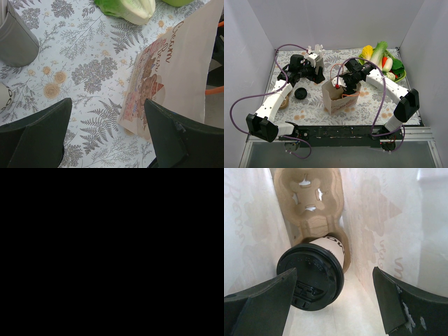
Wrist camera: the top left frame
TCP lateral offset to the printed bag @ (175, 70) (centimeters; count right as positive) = +8.8
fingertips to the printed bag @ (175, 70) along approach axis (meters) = 0.050
